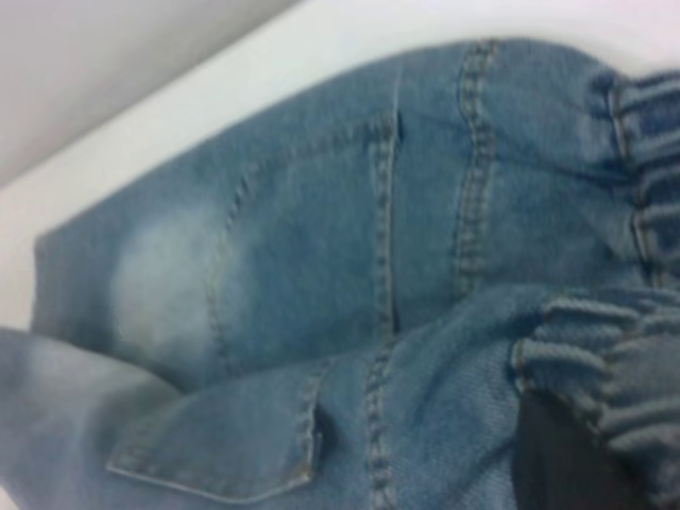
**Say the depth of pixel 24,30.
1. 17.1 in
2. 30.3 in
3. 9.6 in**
1

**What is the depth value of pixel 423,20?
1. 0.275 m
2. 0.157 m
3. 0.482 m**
1

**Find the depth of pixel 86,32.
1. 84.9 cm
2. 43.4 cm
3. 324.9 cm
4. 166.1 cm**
2

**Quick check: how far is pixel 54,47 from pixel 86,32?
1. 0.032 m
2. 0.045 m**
1

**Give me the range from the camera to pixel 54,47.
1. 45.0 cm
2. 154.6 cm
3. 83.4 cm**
1

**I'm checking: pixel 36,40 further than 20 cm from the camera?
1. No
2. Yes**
2

